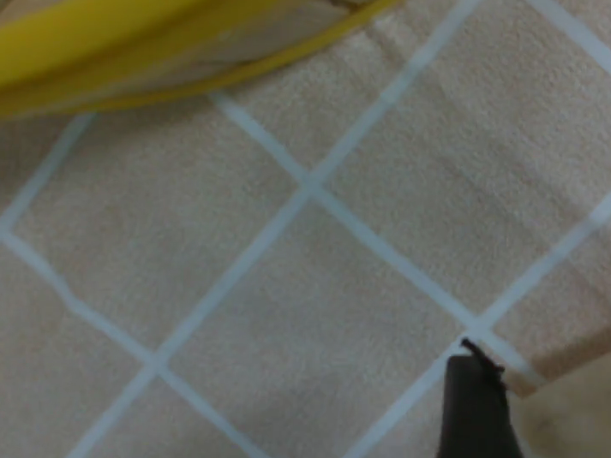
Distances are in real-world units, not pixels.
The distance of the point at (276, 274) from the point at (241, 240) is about 0.9 centimeters.
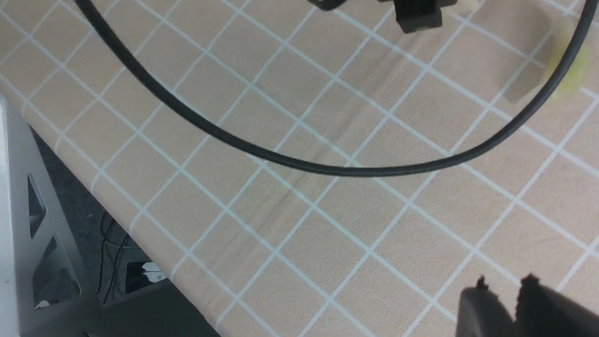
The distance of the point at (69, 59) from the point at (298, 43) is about 19.8 centimeters.
